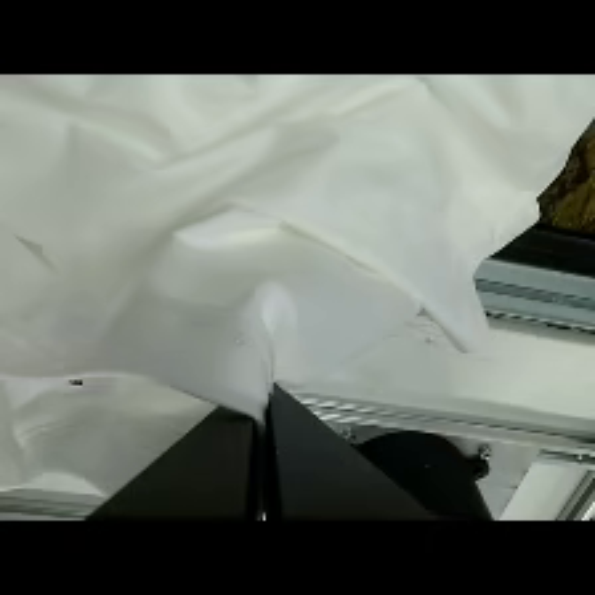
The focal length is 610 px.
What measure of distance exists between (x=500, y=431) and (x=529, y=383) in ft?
0.129

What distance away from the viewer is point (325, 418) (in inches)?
16.44

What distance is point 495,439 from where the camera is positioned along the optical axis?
1.401ft

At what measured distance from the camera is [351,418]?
416mm

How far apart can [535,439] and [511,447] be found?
0.022 meters

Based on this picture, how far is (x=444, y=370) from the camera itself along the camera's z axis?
0.416m

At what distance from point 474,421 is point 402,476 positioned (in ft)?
0.283

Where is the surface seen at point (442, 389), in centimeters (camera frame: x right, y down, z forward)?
(12.8, 4.1, 42.3)

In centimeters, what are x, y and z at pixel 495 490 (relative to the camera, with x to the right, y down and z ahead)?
(17.4, 11.8, 44.8)

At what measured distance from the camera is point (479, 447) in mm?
427

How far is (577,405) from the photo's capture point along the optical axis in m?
0.439

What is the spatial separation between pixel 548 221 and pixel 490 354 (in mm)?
94

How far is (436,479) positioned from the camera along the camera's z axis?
1.254 ft

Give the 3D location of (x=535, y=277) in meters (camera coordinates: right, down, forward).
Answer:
(0.176, -0.033, 0.387)

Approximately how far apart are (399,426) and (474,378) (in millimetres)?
62

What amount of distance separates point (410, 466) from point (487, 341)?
3.87 inches

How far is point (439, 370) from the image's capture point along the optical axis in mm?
415

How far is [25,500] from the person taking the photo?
1.479 ft
